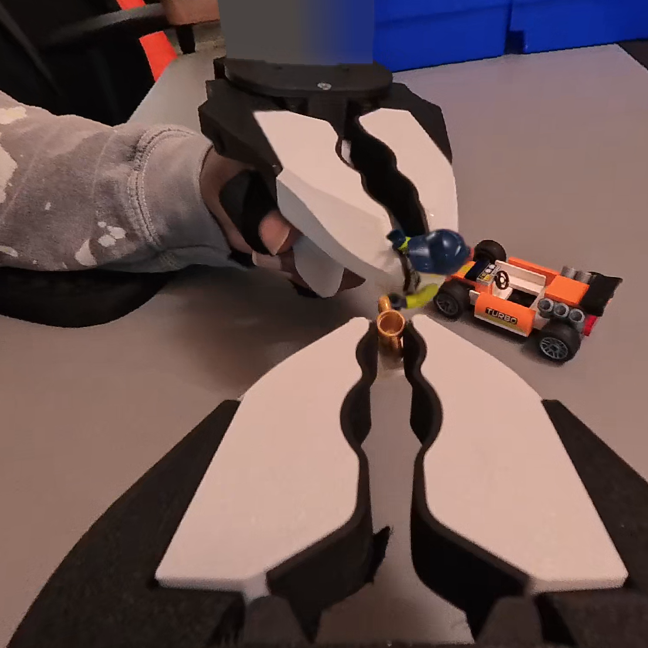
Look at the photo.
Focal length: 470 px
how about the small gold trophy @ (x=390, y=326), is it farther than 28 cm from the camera No
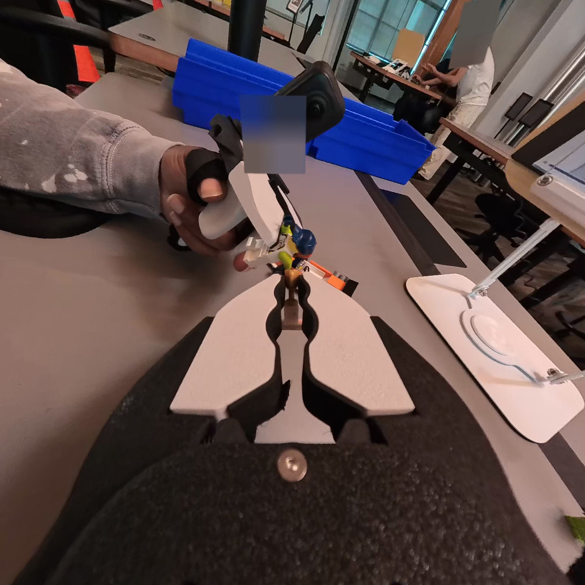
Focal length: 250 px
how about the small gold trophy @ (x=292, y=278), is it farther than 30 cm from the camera No
